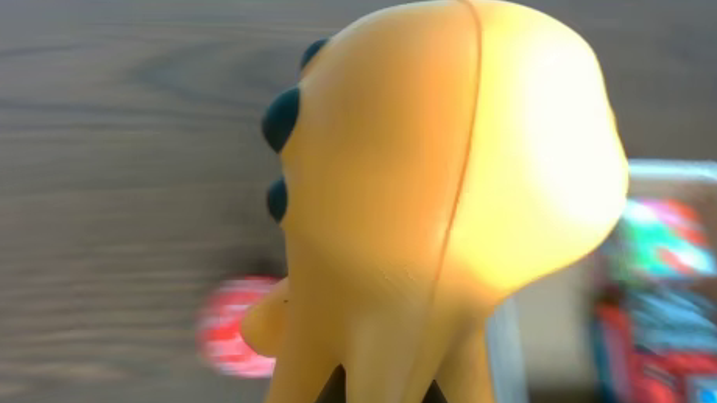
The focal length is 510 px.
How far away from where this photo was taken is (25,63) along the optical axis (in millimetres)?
436

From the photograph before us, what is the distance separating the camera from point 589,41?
1.717 feet

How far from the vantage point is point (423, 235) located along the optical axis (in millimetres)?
78

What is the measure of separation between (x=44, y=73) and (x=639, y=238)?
1.617 ft

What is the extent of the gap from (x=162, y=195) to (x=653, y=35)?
1.714 feet

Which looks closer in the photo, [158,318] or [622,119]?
[158,318]

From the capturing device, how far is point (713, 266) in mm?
378

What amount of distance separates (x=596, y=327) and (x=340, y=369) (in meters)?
0.355

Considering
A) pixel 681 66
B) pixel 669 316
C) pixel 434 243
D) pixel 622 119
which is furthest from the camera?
pixel 681 66

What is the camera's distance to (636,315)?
0.331 metres

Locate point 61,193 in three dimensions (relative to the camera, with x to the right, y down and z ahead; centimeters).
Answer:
(-22.5, -0.6, 38.9)

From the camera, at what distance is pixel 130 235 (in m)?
0.380

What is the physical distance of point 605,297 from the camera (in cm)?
38.3

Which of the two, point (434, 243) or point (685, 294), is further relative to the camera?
point (685, 294)

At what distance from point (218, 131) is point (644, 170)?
1.081 feet

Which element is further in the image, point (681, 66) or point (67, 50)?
point (681, 66)

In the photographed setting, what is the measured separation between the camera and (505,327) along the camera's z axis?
0.377 metres

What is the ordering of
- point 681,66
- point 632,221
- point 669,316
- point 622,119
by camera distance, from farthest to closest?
point 681,66 > point 622,119 > point 632,221 > point 669,316

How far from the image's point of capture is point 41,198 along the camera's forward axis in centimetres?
38.6

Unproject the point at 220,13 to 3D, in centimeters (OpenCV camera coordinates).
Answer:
(-12.9, -17.7, 48.3)

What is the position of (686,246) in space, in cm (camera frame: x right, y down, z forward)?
(24.1, 3.3, 36.1)

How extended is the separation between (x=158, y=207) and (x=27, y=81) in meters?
0.165

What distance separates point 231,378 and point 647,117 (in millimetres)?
445
